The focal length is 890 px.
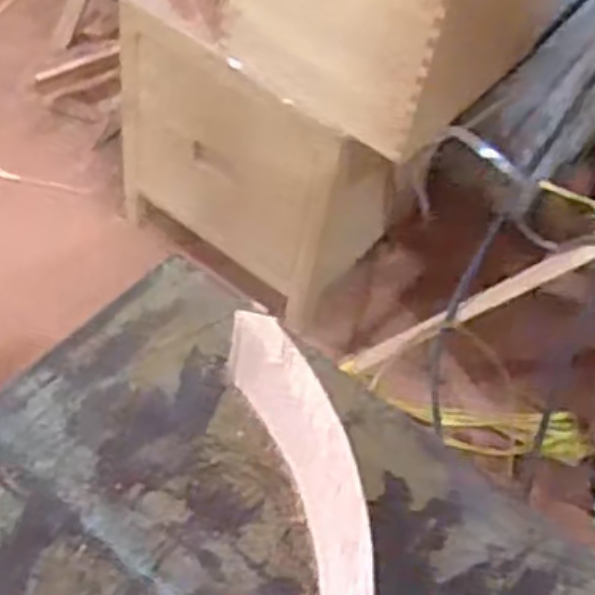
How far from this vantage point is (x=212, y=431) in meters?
0.683

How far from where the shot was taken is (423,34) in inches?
43.28

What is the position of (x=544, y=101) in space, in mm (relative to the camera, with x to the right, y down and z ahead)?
(432, -343, 1620)

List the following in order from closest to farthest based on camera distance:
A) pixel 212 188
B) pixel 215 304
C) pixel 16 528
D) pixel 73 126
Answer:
pixel 16 528 < pixel 215 304 < pixel 212 188 < pixel 73 126

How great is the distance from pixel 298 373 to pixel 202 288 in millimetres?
180

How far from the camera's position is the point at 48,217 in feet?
6.005

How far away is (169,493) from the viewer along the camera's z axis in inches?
25.40

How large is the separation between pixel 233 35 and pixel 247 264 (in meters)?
0.469

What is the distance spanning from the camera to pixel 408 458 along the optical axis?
2.241 ft

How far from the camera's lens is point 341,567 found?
55.4 cm

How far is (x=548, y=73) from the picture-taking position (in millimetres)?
1560

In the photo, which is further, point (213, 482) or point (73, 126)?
point (73, 126)

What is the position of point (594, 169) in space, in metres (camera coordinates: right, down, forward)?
(0.641, -0.275, 2.002)

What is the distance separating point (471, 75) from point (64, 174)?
94.6cm

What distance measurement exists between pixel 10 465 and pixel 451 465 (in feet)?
1.095

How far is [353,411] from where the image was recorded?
70.0 centimetres

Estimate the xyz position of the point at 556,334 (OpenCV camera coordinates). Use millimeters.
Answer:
(415, 62, 1469)

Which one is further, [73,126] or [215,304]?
[73,126]

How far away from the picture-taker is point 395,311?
167.2 cm

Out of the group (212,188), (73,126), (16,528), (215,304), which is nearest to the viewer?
(16,528)

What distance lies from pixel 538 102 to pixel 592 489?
0.679 meters

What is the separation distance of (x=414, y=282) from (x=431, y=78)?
1.861 feet
